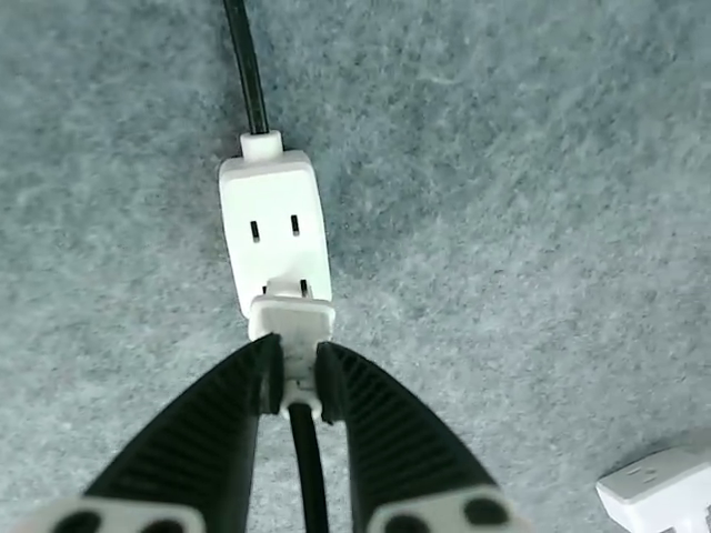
- greater camera distance (the white outlet socket at (273, 227), point (443, 272)): Point (443, 272).
- estimated 3D distance, the white outlet socket at (273, 227) to point (78, 241): 6 centimetres.
- point (78, 241) vs point (294, 352) nearer camera: Point (294, 352).
- camera-to-point (84, 441) distance: 20 centimetres.
- which farther point (179, 120) vs point (158, 404): Point (158, 404).
- sensor-to-point (353, 101) distance: 18 centimetres.
